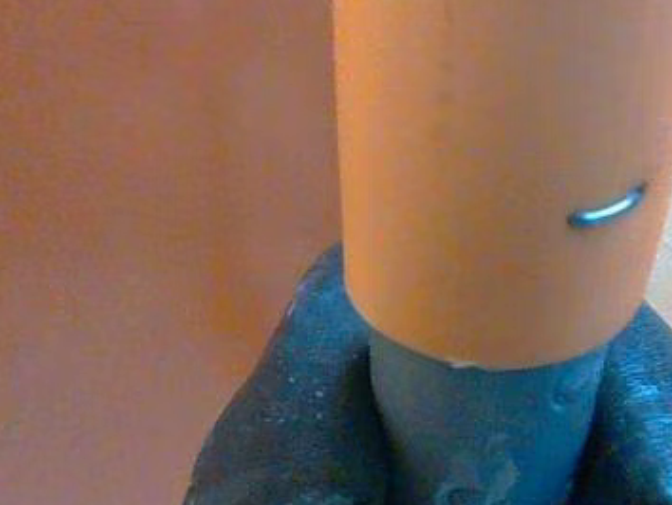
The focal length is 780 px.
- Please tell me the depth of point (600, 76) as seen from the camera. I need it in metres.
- 0.051 metres.
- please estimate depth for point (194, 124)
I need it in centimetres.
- 63.0 centimetres.
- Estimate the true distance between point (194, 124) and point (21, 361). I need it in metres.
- 0.282 metres.
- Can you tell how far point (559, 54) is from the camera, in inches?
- 2.0 inches.
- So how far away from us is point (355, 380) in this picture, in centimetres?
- 6.8 centimetres.
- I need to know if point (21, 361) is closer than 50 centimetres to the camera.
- No.
